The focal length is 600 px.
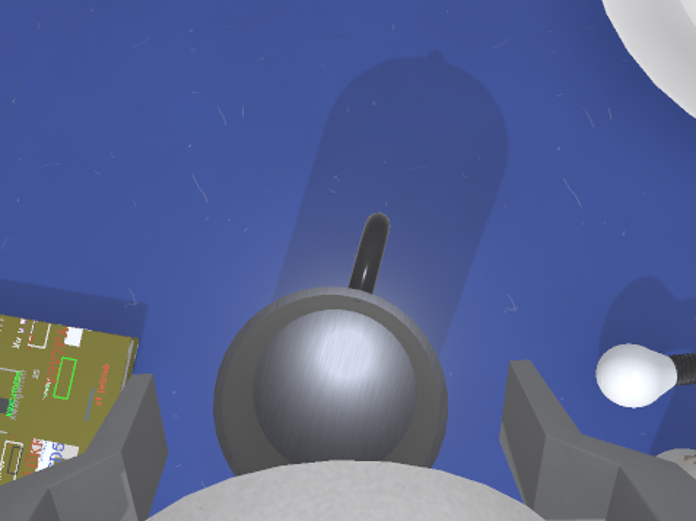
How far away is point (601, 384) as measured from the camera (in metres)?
0.269

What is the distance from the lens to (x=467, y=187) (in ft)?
0.980

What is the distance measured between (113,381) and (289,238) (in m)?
0.106

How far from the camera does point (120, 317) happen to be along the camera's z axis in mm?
288

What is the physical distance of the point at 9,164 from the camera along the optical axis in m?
0.300

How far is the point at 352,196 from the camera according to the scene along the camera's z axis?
11.73 inches

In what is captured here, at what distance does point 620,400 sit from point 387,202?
13.9 cm

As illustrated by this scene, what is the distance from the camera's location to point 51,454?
268mm

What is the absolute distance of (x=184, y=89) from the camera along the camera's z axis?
1.005 feet

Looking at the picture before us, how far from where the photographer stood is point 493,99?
306mm

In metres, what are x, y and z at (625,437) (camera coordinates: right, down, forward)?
(0.129, 0.082, 0.280)

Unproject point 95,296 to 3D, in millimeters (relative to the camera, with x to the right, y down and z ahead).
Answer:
(-123, 18, 290)

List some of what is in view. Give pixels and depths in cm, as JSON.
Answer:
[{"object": "bulb", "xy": [645, 374], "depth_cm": 25.7}, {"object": "mug", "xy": [331, 378], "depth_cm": 28.0}]

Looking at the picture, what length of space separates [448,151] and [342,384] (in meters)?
0.126
